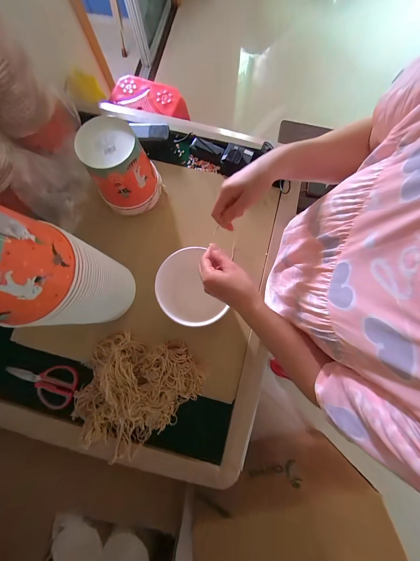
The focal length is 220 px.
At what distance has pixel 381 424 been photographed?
0.215 m

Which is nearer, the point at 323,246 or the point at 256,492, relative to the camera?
the point at 323,246

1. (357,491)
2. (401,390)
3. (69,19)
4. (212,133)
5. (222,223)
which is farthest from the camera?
(69,19)

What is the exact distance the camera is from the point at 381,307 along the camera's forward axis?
0.214 meters

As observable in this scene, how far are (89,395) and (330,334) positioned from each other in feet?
1.786

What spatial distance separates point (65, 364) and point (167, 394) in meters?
0.283

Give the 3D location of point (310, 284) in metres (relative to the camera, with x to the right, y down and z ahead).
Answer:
(0.148, 0.005, 0.319)

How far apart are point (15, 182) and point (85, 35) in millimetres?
1198

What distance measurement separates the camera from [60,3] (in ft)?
3.344

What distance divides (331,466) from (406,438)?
116.9 centimetres

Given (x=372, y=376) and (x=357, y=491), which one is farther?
(x=357, y=491)

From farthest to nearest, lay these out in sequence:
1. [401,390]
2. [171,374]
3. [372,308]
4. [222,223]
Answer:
[171,374], [222,223], [372,308], [401,390]

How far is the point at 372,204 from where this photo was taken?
24.2 centimetres

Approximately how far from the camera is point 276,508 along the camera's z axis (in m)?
0.822

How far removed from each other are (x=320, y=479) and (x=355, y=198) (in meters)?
1.152

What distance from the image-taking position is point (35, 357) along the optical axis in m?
0.558

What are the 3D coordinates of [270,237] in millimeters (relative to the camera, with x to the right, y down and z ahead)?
(168, -119, 599)

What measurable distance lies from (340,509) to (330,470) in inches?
7.74

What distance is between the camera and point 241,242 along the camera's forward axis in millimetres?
609

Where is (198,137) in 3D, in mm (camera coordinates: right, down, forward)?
(-34, -427, 646)

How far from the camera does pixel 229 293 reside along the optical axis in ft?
1.077

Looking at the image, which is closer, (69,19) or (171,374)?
(171,374)

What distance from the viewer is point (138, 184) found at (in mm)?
530
